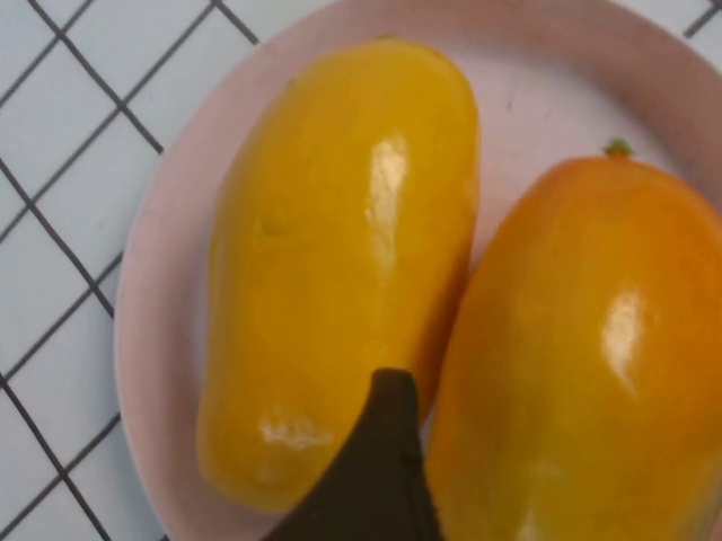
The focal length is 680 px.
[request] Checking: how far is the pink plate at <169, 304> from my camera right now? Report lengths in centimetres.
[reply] 21.7
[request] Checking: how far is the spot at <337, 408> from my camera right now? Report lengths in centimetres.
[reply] 15.4
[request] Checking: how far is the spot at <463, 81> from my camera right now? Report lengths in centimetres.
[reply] 17.2
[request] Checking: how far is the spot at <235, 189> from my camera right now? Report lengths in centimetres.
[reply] 16.7
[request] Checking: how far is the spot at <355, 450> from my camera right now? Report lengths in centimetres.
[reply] 8.2
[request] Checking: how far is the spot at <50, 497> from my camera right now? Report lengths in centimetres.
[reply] 23.7
